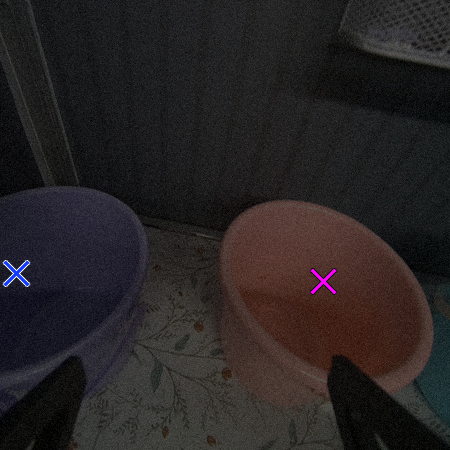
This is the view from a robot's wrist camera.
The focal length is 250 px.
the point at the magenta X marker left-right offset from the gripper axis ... Right 17.8 cm.
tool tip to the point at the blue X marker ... 33.7 cm.
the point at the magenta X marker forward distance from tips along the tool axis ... 23.9 cm.
